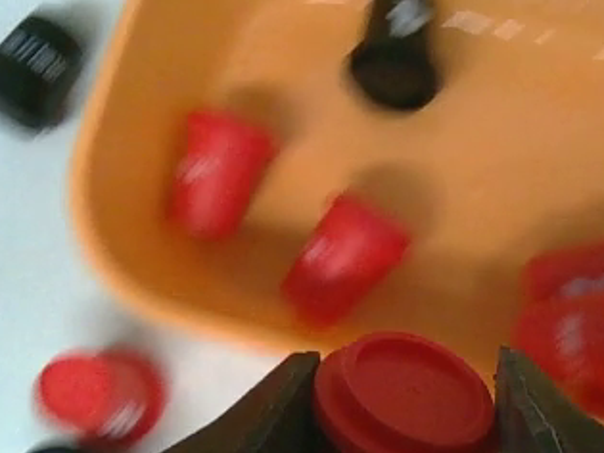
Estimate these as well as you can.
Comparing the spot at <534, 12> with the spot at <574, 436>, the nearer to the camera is the spot at <574, 436>.
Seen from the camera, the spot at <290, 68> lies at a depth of 309 mm.
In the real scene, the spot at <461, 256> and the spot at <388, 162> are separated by 46 mm, point to point.
